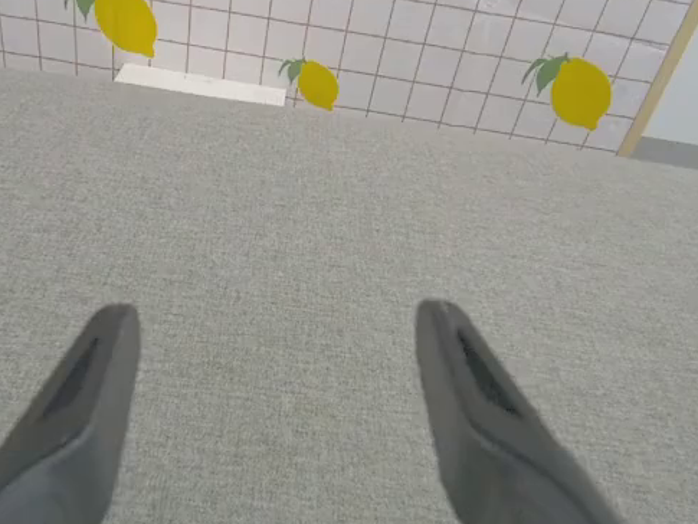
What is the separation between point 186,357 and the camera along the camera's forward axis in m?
0.241

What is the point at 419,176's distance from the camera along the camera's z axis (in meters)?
0.380

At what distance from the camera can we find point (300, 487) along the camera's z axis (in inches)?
8.33

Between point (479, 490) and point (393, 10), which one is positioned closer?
point (479, 490)

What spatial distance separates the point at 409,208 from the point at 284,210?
0.208ft

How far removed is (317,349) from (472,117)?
2.510 feet

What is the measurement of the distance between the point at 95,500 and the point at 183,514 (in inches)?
4.86

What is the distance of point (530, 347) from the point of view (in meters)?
0.281

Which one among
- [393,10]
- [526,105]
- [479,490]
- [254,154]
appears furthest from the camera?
[526,105]

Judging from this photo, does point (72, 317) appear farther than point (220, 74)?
No

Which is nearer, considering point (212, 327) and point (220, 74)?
point (212, 327)

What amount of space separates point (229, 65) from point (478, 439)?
0.900m

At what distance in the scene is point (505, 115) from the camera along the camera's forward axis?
0.973 m

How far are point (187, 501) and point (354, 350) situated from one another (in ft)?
0.284

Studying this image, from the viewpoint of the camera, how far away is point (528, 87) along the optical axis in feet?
3.121

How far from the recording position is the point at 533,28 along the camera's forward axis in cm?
90.3

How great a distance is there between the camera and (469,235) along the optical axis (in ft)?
1.107

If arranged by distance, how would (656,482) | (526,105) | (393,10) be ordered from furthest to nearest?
(526,105), (393,10), (656,482)

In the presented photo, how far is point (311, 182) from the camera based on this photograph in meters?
0.351

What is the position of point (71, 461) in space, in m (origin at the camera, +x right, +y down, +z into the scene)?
(-0.032, 0.023, 0.077)

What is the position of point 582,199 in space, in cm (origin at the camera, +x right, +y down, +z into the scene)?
(12.3, -3.4, 39.4)

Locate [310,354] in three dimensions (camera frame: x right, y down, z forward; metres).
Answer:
(-0.014, 0.033, 0.254)

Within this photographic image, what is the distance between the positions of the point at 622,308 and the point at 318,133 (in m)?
0.185
